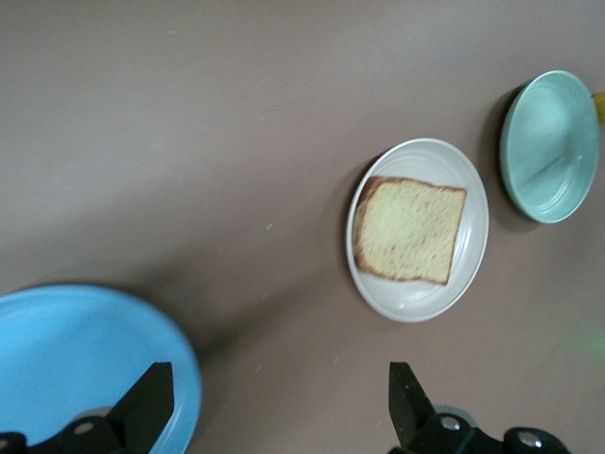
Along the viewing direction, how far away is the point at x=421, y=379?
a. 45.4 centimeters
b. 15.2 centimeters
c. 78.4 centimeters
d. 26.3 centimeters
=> a
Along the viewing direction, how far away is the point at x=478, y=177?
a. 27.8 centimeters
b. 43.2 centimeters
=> b
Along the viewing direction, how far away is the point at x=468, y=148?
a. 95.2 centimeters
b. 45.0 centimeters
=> b
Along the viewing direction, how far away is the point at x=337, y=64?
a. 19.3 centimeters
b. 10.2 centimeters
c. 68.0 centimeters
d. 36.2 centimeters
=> d
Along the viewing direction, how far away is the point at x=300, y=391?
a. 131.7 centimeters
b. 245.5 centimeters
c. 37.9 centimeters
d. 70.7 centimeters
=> c
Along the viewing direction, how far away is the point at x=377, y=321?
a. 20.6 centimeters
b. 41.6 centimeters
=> b
